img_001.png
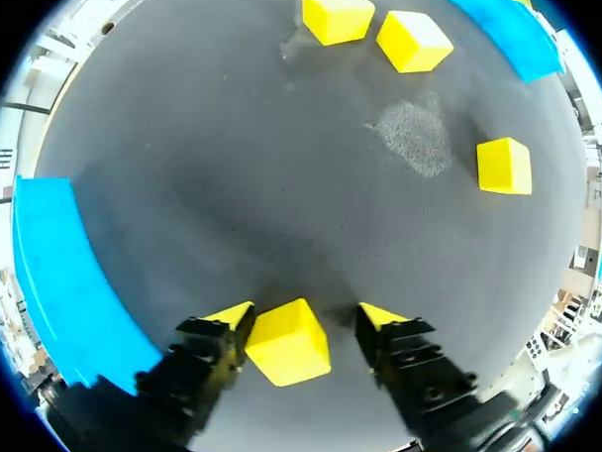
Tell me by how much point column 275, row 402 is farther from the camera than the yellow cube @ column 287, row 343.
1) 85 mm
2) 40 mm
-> 2)
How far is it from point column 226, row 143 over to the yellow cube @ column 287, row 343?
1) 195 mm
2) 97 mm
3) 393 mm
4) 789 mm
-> 2)
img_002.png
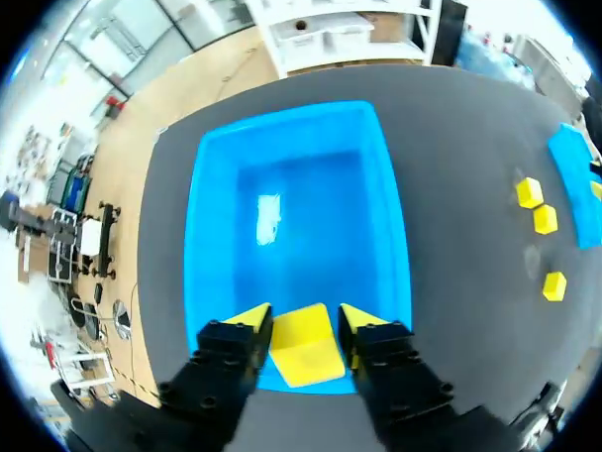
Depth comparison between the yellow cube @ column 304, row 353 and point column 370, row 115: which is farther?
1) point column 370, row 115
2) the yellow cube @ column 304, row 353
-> 1)
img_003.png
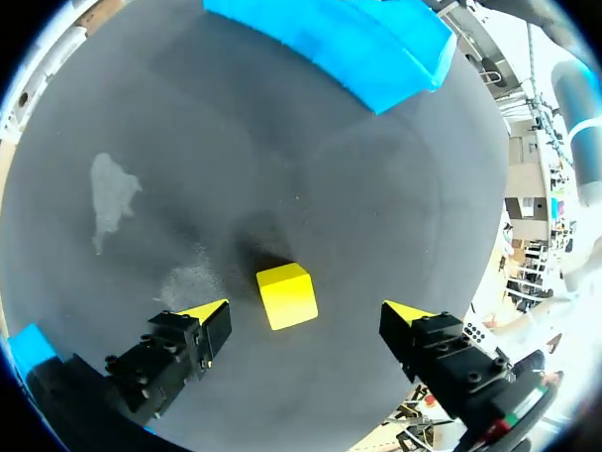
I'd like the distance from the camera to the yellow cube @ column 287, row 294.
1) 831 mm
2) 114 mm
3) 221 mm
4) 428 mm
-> 2)
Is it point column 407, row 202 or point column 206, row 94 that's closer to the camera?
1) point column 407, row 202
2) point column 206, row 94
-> 2)
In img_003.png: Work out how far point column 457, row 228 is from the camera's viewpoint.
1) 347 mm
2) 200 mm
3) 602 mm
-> 2)
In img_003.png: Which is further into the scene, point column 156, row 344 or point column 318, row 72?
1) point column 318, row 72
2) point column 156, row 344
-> 1)
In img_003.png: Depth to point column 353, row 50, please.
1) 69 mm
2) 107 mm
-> 2)
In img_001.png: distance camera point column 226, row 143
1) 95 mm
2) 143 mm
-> 1)
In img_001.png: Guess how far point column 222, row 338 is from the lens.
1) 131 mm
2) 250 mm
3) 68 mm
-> 3)
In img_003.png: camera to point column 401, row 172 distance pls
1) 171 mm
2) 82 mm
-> 1)
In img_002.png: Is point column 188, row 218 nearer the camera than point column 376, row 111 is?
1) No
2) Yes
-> 2)
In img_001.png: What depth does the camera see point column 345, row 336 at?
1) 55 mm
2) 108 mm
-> 2)
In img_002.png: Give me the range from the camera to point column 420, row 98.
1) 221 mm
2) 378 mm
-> 1)
